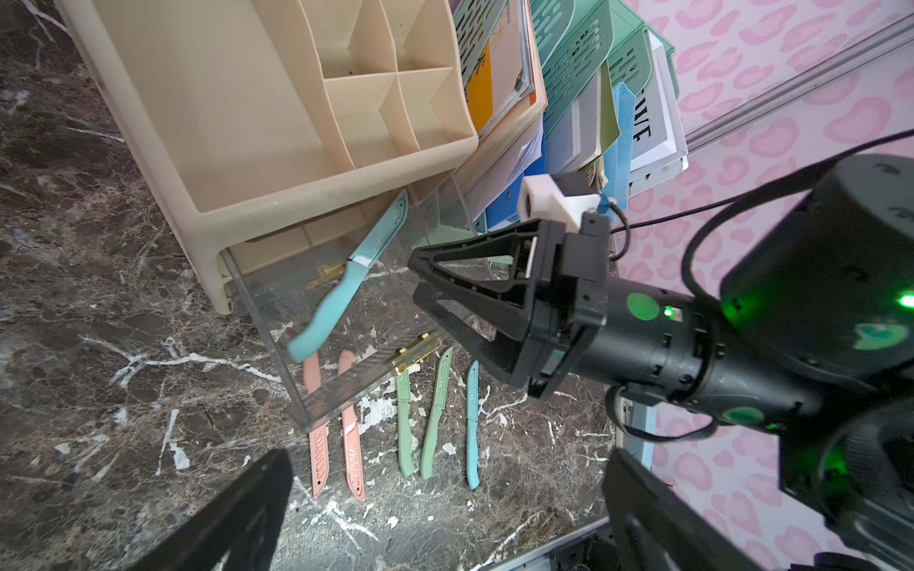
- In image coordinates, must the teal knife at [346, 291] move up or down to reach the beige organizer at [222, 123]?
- up
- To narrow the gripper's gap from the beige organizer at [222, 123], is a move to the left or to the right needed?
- left
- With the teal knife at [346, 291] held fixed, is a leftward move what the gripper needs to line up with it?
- yes
